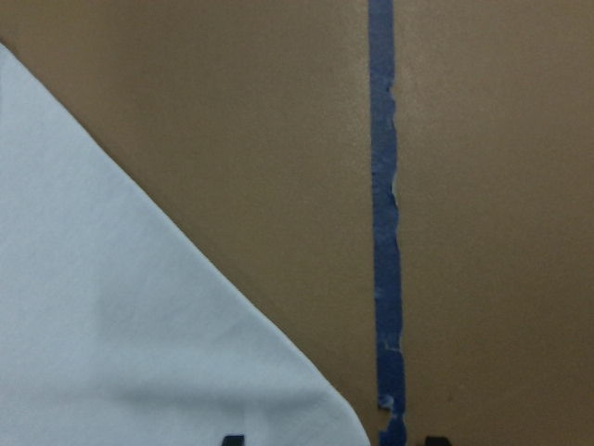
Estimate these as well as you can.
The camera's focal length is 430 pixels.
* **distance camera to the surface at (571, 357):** 0.15 metres
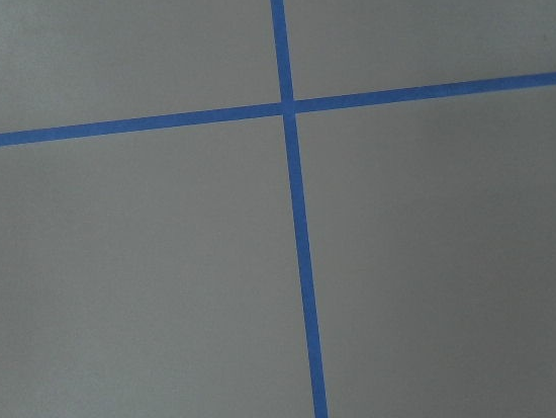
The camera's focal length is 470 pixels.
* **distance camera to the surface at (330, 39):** 0.36 metres
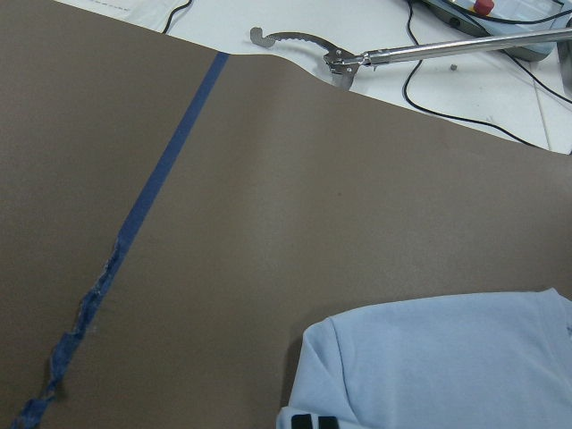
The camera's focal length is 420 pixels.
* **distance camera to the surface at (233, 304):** 0.23 metres
